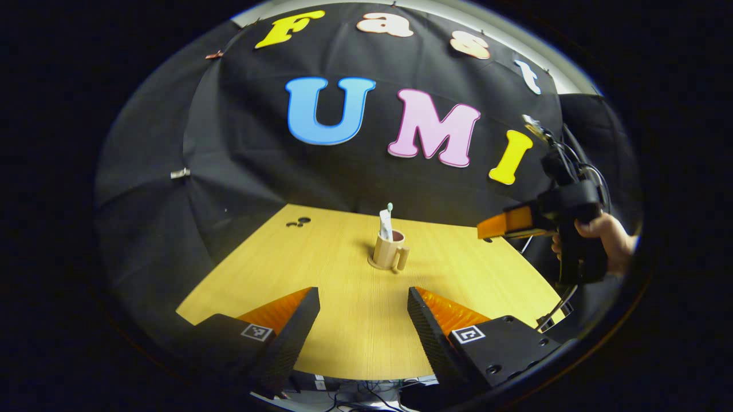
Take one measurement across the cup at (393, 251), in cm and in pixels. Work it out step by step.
Physical size ≈ 9.2 cm
Endpoints: (375, 245), (407, 256)
Size in the image = √((407 - 375)² + (256 - 245)²) = 34 px
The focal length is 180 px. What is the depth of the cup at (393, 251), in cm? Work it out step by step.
Depth = focal length × physical size / size in the image = 180 × 9.2 / 34 = 48.7 cm
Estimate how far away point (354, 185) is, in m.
0.738
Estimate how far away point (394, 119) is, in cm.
59.1
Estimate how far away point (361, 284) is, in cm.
43.1
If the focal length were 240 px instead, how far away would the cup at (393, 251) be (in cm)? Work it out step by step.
Depth = focal length × physical size / size in the image = 240 × 9.2 / 34 = 64.9 cm
